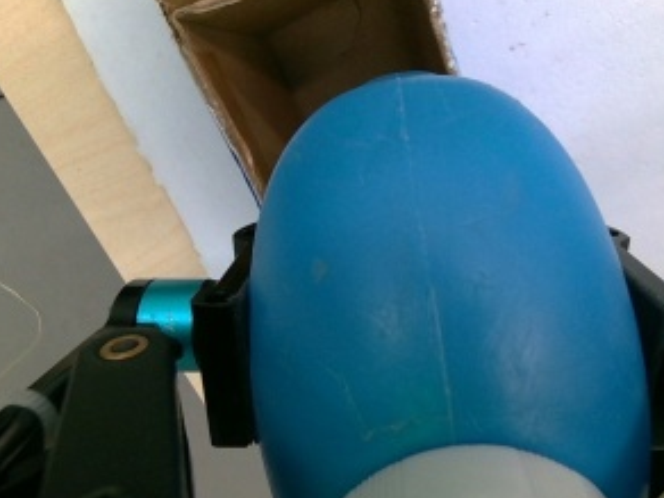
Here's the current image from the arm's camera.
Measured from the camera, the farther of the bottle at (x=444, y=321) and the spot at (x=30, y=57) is the spot at (x=30, y=57).
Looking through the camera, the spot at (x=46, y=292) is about 46.8 in away.
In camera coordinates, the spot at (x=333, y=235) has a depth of 3.0 in.
